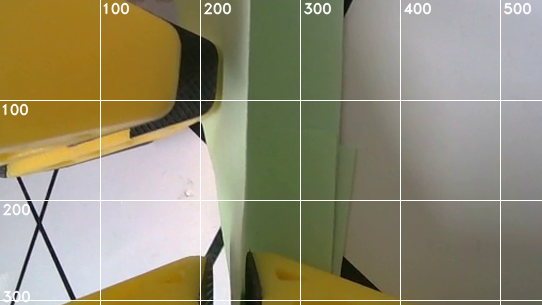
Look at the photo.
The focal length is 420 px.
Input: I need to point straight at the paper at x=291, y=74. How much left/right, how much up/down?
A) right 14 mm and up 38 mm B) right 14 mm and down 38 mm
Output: A)
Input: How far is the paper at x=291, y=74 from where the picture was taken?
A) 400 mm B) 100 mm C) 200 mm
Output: B)
